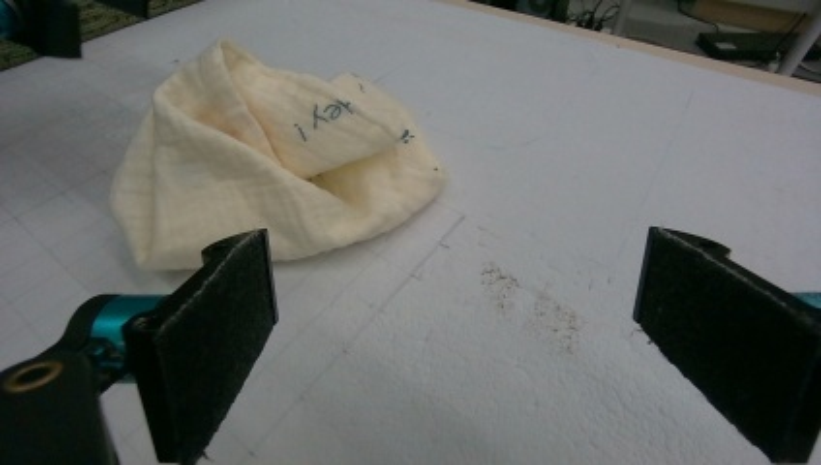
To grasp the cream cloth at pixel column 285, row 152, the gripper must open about 9 centimetres.
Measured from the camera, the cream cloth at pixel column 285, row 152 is 20 centimetres away.
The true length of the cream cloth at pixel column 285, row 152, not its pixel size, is 14 centimetres.
